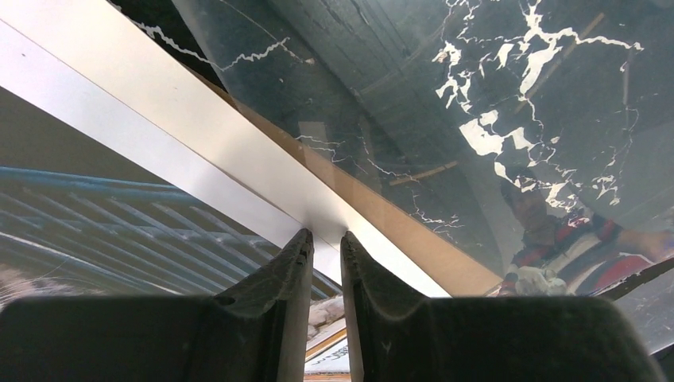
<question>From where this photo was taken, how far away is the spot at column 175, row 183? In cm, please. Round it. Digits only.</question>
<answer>11</answer>
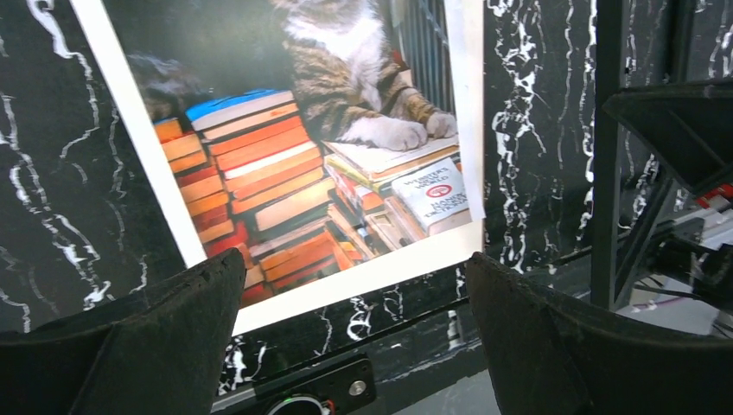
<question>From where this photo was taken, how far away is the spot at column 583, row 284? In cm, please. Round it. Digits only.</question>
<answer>55</answer>
